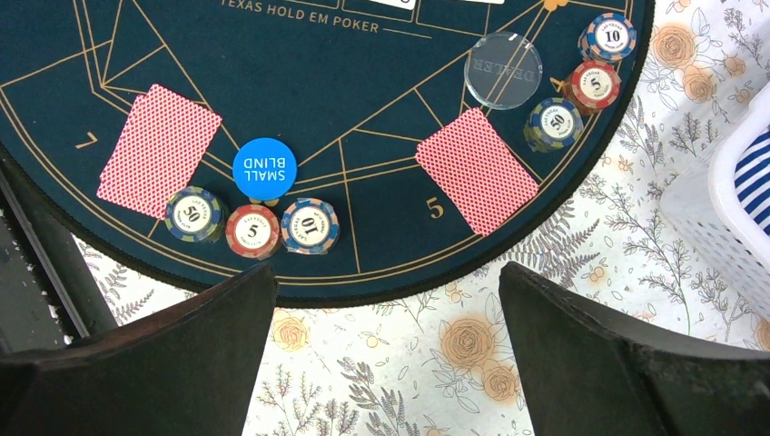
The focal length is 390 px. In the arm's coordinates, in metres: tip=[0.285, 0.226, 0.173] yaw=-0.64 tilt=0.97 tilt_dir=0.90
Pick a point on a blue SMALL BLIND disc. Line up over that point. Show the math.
Blue SMALL BLIND disc: at (265, 163)
Spot straight below the gripper: (381, 264)
Error right in the picture: about -0.091 m
Error up in the picture: about 0.080 m
Picture right, in the arm's axes = (cos(yaw), sin(yaw)) = (cos(-0.64), sin(-0.64)) = (0.802, -0.597)
Picture up, in the arm's axes = (-sin(yaw), cos(yaw)) = (0.597, 0.802)
Move = error right * picture right + error up * picture up = -0.091 * (0.802, -0.597) + 0.080 * (0.597, 0.802) = (-0.025, 0.118) m
Goal = tip + move = (0.285, 0.226) + (-0.025, 0.118) = (0.260, 0.344) m
Length of the move = sqrt((-0.025)^2 + 0.118^2) = 0.121 m
Lined up before moving (within 0.02 m)? 0.121 >= 0.02, so no
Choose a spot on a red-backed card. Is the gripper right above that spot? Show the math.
Red-backed card: at (463, 156)
Spot straight below the gripper: (381, 264)
Error right in the picture: about 0.068 m
Error up in the picture: about 0.087 m
Picture right, in the arm's axes = (cos(yaw), sin(yaw)) = (cos(-0.64), sin(-0.64)) = (0.802, -0.597)
Picture up, in the arm's axes = (-sin(yaw), cos(yaw)) = (0.597, 0.802)
Move = error right * picture right + error up * picture up = 0.068 * (0.802, -0.597) + 0.087 * (0.597, 0.802) = (0.106, 0.029) m
Goal = tip + move = (0.285, 0.226) + (0.106, 0.029) = (0.391, 0.255) m
Length of the move = sqrt(0.106^2 + 0.029^2) = 0.110 m
Lined up (within 0.02 m)? 0.110 >= 0.02, so no
